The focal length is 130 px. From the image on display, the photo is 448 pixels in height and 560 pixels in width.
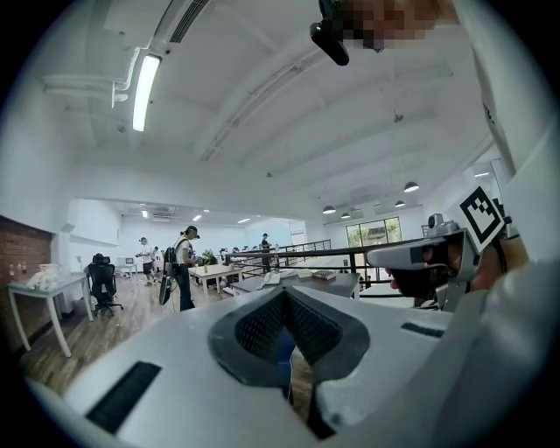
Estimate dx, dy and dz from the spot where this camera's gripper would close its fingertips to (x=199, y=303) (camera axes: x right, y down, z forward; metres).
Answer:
(-1.769, 1.688, 2.180)

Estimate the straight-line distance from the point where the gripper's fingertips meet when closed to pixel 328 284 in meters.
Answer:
1.22

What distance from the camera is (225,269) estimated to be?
2335mm

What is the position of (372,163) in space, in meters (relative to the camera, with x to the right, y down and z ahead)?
(3.234, -2.100, 3.929)

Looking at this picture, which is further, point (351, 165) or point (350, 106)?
point (351, 165)

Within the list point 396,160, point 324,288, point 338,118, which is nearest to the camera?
point 324,288

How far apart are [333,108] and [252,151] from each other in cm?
228.6

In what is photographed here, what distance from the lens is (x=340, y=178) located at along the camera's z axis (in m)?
4.93

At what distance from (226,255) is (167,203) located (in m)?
1.85

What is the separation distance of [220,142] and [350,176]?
4.67 meters

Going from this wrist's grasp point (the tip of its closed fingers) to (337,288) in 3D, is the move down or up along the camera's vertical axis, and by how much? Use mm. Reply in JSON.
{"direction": "down", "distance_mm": 512}

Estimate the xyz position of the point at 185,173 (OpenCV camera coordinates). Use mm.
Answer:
(-2270, -1152, 2635)

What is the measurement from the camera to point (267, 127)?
2604mm

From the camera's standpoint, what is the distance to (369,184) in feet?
17.11

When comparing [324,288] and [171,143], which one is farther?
[171,143]

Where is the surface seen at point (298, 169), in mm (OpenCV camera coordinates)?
(611, -1861, 4440)

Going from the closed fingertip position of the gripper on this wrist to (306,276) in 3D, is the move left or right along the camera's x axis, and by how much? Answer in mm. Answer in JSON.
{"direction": "right", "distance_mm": 286}

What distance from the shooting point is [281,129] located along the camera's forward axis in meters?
2.73

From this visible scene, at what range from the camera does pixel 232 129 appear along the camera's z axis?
7.263ft

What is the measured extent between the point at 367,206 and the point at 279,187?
15.241 ft

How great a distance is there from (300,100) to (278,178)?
3.09m

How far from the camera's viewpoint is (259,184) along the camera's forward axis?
4.49 m

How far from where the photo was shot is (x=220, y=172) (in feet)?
11.08

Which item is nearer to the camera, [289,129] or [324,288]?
[324,288]

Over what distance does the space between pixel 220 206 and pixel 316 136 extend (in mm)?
3112

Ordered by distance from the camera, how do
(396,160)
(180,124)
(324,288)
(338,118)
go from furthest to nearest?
(396,160) > (338,118) > (180,124) > (324,288)

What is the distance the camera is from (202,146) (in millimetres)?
2572
